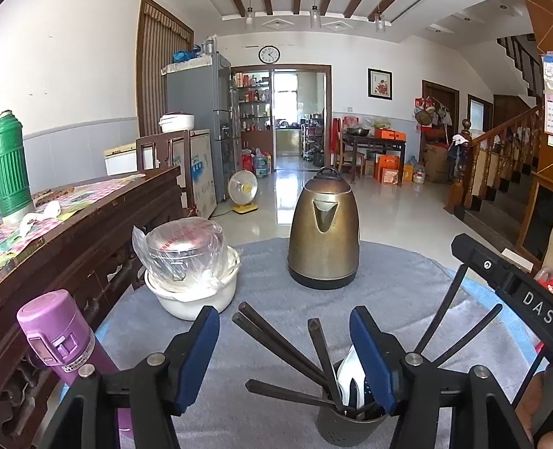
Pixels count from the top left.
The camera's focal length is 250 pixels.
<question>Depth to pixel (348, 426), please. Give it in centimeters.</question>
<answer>16.8 centimeters</answer>
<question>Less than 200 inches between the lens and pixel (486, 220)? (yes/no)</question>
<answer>Yes</answer>
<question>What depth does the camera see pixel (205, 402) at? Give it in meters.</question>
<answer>0.267 meters</answer>
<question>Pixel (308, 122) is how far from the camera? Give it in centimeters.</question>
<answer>456.9 centimeters</answer>
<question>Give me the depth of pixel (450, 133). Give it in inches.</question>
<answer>162.1 inches</answer>
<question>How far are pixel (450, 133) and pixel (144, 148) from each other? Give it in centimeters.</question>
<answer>546.5 centimeters</answer>
